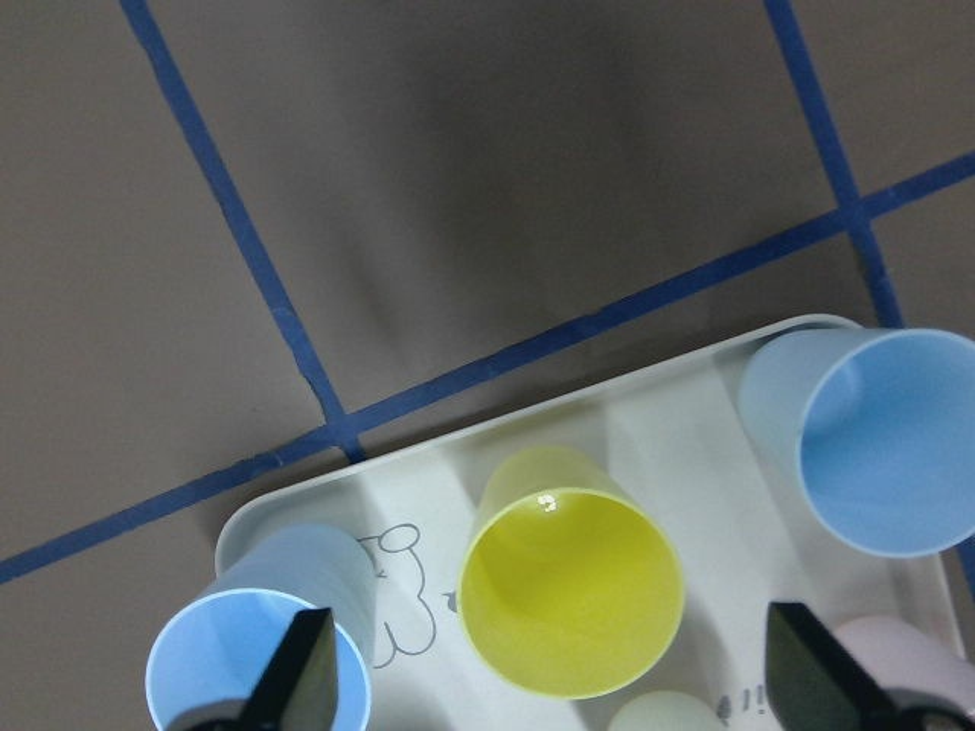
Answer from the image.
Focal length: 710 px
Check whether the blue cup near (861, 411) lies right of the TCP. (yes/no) yes
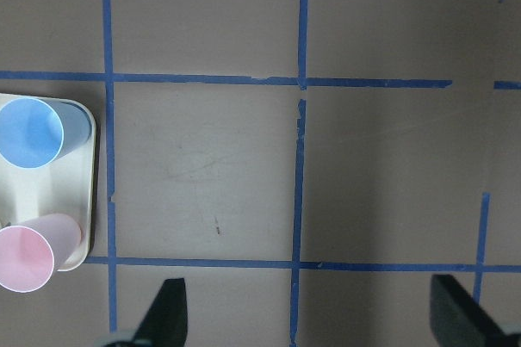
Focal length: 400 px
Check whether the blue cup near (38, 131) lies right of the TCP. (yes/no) no
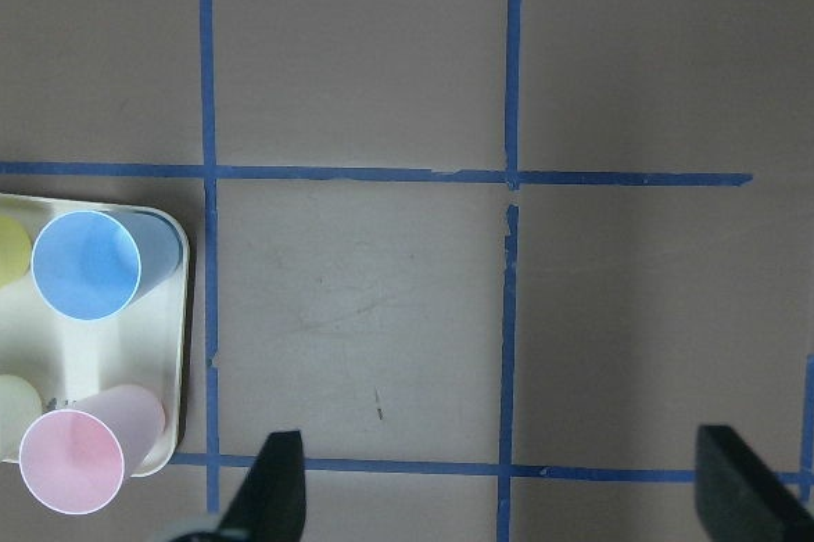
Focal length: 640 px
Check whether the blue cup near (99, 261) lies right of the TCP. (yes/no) no
